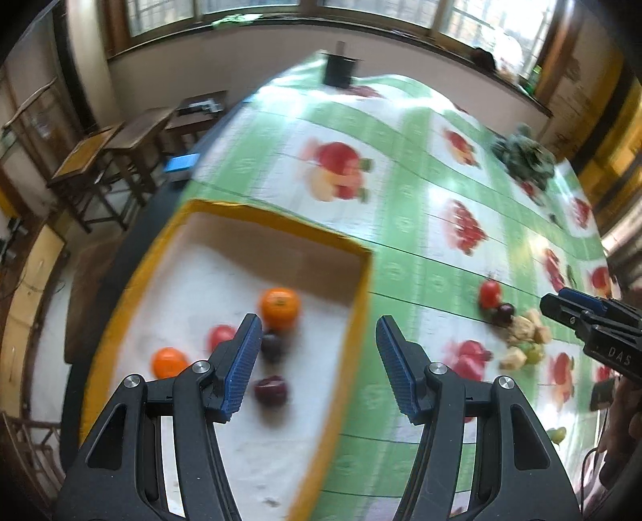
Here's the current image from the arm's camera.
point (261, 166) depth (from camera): 26.8 cm
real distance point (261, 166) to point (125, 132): 120.8 cm
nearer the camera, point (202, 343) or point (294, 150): point (202, 343)
